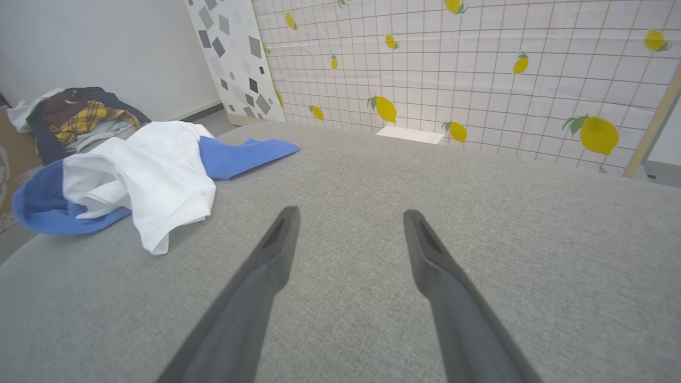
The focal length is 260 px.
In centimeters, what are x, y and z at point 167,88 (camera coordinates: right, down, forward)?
(-111.4, -65.4, 165.2)

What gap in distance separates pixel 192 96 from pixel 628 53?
2084 millimetres

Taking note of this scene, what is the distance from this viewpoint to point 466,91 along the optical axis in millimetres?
715

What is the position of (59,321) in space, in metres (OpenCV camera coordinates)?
(-0.233, 0.108, 0.203)

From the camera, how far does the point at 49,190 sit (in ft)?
1.062

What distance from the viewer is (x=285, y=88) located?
1.146 metres

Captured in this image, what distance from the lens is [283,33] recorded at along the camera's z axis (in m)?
0.984

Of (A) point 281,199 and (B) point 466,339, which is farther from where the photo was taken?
(A) point 281,199

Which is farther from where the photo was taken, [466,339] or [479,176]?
[479,176]

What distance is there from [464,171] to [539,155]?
1.832 feet

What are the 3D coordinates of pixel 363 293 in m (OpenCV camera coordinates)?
(0.016, 0.071, 0.180)

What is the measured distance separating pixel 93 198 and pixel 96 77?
1.645m

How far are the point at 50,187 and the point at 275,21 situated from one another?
0.921m

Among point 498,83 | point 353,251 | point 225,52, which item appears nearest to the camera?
point 353,251

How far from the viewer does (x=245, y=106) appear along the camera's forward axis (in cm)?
140.5

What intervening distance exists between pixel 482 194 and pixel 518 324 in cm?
12.7

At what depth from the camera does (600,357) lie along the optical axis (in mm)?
129

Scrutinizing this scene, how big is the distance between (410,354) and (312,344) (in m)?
0.057

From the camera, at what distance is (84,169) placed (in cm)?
28.5

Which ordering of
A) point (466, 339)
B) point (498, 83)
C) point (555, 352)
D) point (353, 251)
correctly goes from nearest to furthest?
point (466, 339) < point (555, 352) < point (353, 251) < point (498, 83)

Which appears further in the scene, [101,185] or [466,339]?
[101,185]

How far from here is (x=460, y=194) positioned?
0.250 meters

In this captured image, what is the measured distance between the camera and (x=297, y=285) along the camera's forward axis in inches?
7.60
